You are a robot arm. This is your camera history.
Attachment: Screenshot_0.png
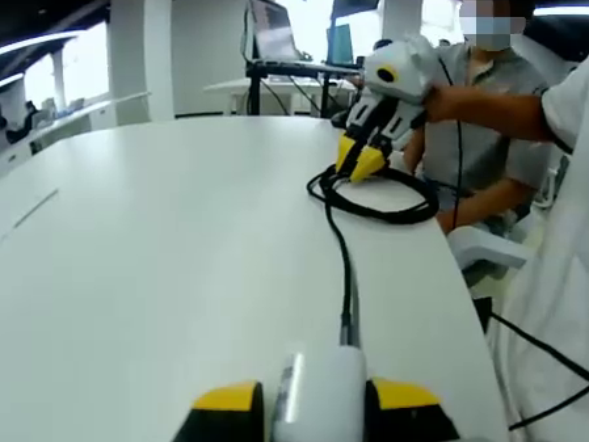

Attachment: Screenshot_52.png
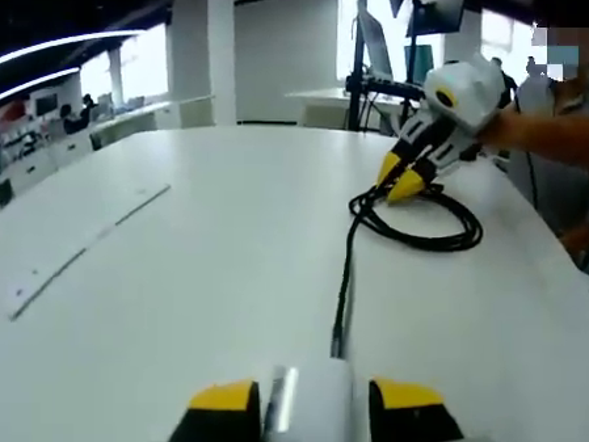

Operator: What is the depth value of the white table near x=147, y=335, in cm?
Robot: Roughly 15.9 centimetres from the viewpoint.
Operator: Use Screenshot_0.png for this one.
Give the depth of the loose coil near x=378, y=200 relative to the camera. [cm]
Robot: 30.2 centimetres or so.
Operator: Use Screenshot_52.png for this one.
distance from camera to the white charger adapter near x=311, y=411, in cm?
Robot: Around 8.0 centimetres.
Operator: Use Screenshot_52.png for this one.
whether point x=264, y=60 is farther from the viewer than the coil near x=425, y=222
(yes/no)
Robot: Yes.
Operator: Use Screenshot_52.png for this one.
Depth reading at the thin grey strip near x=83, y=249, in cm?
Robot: It's about 25.1 centimetres away.
